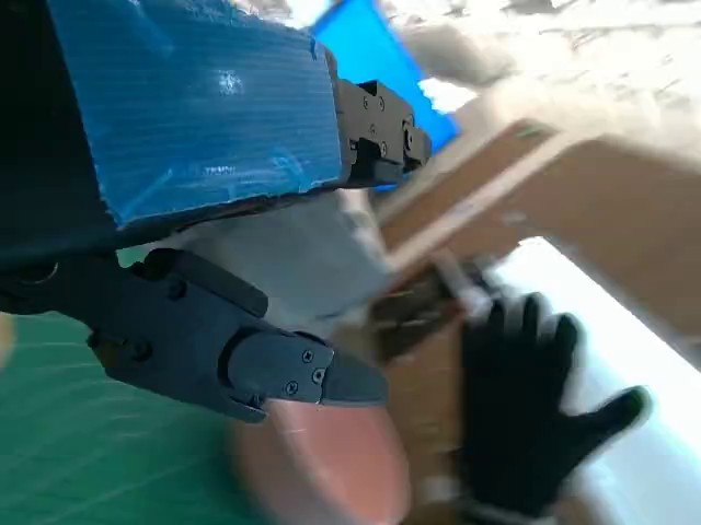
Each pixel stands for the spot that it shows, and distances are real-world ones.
How far does point (633, 202) sit from point (612, 36)? Roughly is fine.
1.4 m.
In this picture, how far from the camera is point (32, 439)? Roughly is fine.
0.3 m.
dist point (32, 439) to point (662, 175)? Roughly is fine.
3.4 m.
How far apart are point (383, 31) and point (122, 417) in real space, point to point? Roughly is fine.
1.3 m.
